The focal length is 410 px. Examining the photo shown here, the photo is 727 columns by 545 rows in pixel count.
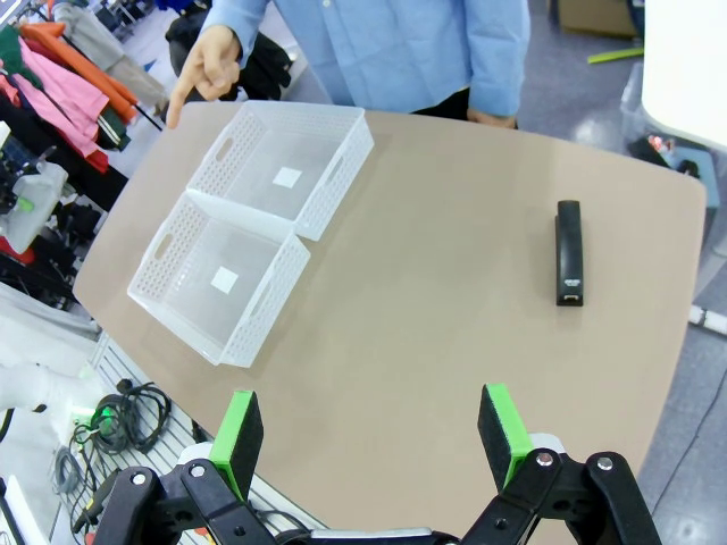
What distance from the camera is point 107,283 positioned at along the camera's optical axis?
81.9cm

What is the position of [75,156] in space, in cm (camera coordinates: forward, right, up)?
(152.5, -134.2, 57.4)

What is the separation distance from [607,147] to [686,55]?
3.425 ft

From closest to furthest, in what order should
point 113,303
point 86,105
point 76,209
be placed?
point 113,303 < point 86,105 < point 76,209

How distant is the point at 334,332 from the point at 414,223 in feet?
0.603

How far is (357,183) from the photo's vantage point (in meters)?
0.631

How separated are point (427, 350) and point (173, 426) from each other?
1.941ft

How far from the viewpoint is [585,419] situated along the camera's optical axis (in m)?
0.383

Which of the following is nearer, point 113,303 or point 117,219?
point 113,303

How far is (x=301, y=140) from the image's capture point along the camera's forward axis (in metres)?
0.722

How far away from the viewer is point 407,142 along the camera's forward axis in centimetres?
62.5

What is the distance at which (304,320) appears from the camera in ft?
1.872

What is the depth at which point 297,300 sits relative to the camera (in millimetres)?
589

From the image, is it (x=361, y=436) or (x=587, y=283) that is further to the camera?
(x=361, y=436)

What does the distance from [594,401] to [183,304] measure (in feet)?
2.119

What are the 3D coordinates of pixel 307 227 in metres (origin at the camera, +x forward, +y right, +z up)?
(0.582, -0.081, 0.074)

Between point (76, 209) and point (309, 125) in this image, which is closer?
point (309, 125)

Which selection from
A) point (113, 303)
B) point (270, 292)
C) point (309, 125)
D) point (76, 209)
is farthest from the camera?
point (76, 209)

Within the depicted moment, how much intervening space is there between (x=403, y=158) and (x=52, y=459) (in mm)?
1159

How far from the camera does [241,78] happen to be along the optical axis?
2.075m

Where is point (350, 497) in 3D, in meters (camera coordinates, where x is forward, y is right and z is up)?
(0.448, -0.017, -0.262)

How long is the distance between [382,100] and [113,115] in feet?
5.275

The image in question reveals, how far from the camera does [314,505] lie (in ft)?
1.508
